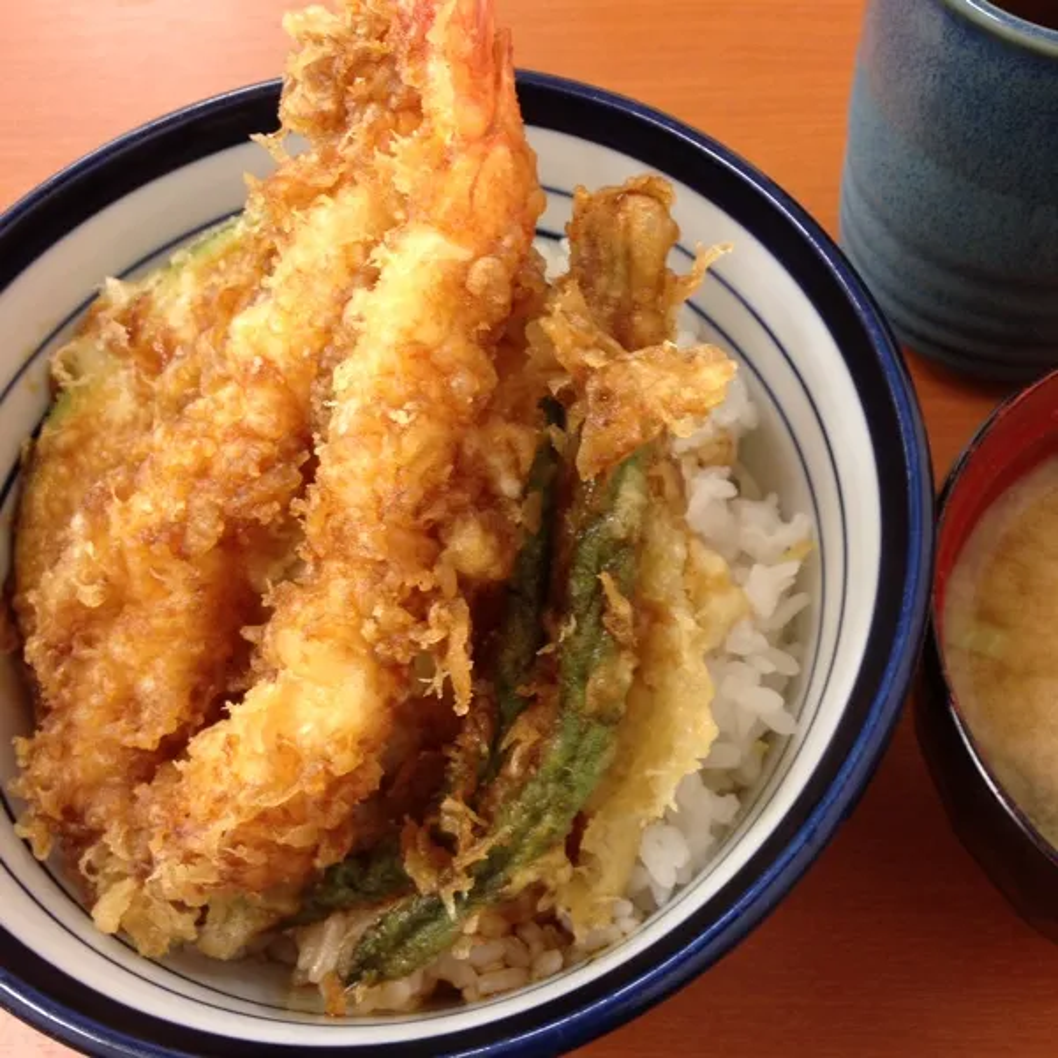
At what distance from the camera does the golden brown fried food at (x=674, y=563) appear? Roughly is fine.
28 centimetres

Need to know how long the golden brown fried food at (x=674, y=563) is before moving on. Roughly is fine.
12 centimetres

